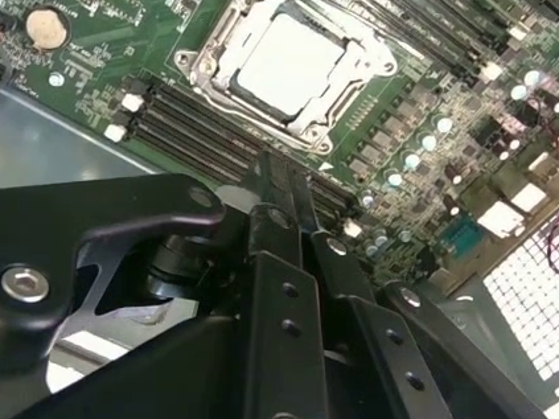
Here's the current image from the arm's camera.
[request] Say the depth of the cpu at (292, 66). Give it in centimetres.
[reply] 28 centimetres
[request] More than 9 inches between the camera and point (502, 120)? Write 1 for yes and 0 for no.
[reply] 1
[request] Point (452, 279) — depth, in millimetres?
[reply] 336 millimetres
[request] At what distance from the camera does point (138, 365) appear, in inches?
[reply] 3 inches
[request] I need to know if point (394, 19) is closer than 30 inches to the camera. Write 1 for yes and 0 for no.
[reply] 1
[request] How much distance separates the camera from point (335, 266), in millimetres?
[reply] 119 millimetres
